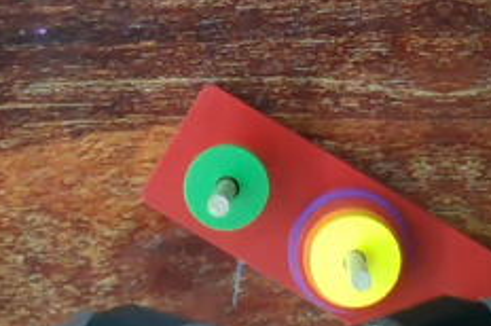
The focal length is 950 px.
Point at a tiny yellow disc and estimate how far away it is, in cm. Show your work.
Position in the image: (350, 233)
Edge pixels: (305, 260), (401, 260)
Size in pixels = 401 - 305 = 96 px
Real size: about 3.8 cm
Distance = focal length * real size / size in pixels = 950 * 3.8 / 96 = 37.6 cm
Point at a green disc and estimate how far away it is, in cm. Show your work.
Position in the image: (227, 164)
Edge pixels: (226, 145), (226, 229)
Size in pixels = 229 - 145 = 84 px
Real size: about 3.3 cm
Distance = focal length * real size / size in pixels = 950 * 3.3 / 84 = 37.3 cm
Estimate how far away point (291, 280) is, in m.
0.41
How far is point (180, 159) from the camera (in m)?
0.41
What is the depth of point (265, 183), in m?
0.37
